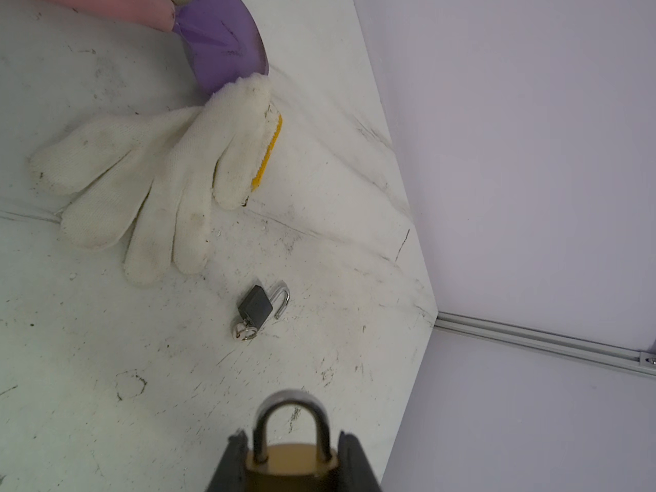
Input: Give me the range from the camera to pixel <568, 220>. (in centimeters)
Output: 54.3 centimeters
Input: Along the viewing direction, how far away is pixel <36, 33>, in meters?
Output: 0.176 meters
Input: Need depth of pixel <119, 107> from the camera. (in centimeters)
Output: 21.3 centimeters
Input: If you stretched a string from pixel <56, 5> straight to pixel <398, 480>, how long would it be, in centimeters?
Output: 78.8 centimeters
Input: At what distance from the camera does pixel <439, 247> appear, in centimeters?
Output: 69.1 centimeters
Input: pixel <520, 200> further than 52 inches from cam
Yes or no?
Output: No
